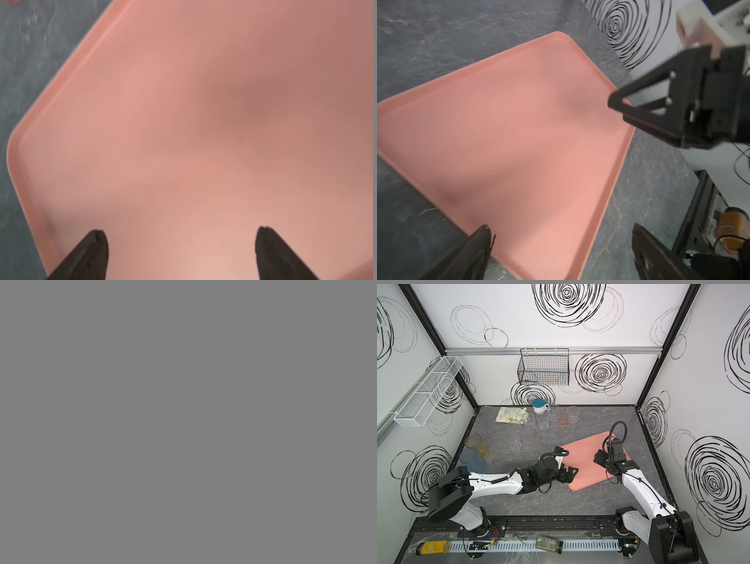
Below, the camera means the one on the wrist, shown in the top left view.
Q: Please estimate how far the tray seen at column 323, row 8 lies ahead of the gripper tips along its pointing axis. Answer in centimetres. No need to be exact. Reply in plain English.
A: Along where the gripper points, the separation between its tips and the tray seen at column 323, row 8 is 11 cm.
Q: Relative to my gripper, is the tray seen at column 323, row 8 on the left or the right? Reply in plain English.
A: To bring the tool in line with the tray seen at column 323, row 8, nudge it right.
